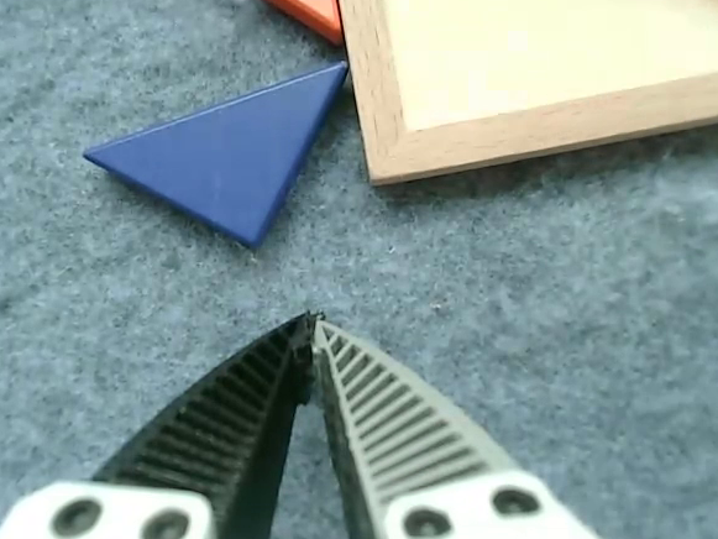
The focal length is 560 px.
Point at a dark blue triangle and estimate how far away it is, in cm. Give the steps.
Location: (225, 156)
Edges: (214, 106), (260, 241)
Size in pixels = √((260 - 214)² + (241 - 106)²) = 143 px
Physical size ≈ 3.3 cm
Depth = focal length × physical size / size in pixels = 560 × 3.3 / 143 = 12.9 cm
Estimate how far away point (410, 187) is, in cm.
13.4
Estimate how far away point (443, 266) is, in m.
0.132
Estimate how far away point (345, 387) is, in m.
0.102
